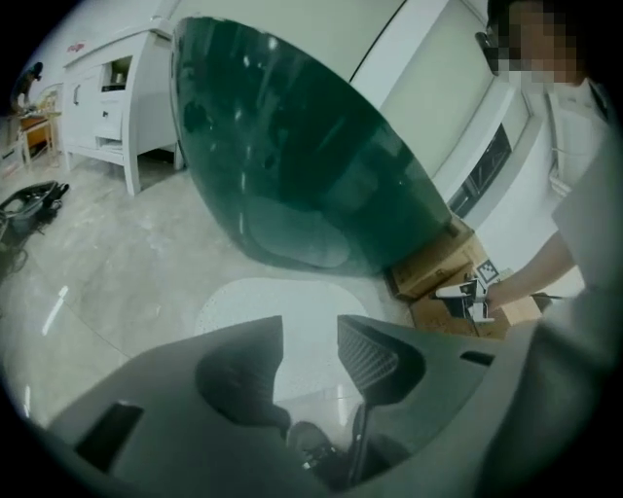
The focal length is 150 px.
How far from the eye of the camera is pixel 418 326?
0.70 m

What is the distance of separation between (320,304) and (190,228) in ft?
1.97

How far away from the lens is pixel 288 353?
35.7 centimetres

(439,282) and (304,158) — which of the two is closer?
(304,158)

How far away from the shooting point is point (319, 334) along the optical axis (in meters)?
0.44

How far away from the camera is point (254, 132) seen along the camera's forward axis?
20.5 cm

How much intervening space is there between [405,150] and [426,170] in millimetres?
1169

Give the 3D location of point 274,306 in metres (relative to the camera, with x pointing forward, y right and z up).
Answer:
(0.447, -0.120, -0.192)

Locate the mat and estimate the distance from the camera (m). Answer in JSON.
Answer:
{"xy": [291, 312], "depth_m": 0.461}

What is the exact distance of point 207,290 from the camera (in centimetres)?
38.1

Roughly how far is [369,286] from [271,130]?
2.663 feet

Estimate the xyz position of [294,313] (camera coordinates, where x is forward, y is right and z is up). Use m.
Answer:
(0.463, -0.056, -0.221)

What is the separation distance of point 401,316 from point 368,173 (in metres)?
0.83

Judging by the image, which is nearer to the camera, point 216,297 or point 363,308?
point 216,297

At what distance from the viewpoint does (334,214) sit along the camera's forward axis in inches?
14.20

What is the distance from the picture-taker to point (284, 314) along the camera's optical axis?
44.5cm

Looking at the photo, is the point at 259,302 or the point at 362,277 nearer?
the point at 259,302

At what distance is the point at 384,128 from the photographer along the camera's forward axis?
0.20 m
